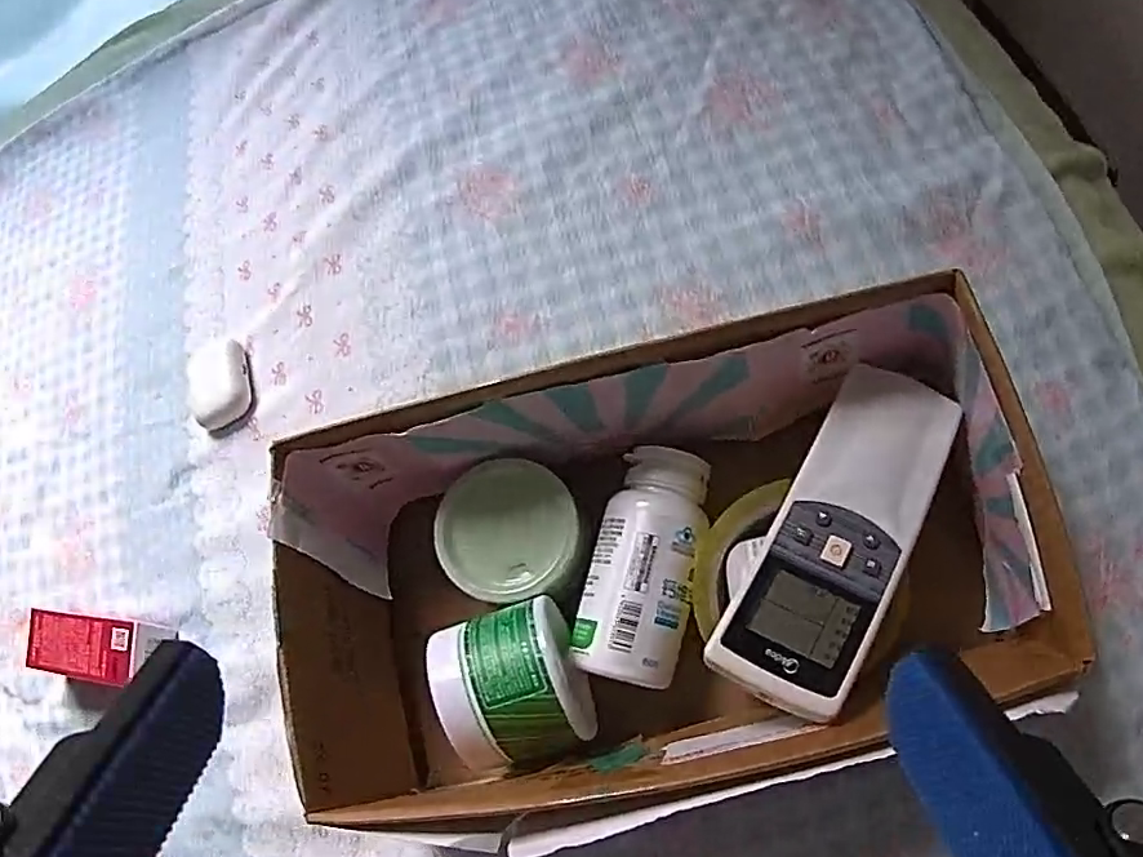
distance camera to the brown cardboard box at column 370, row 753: 343 mm.
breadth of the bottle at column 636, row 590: 45 mm.
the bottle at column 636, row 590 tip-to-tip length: 107 mm.
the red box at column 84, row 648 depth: 419 mm.
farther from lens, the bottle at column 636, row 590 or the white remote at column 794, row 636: The bottle.
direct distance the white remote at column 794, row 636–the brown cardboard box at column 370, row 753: 200 mm.
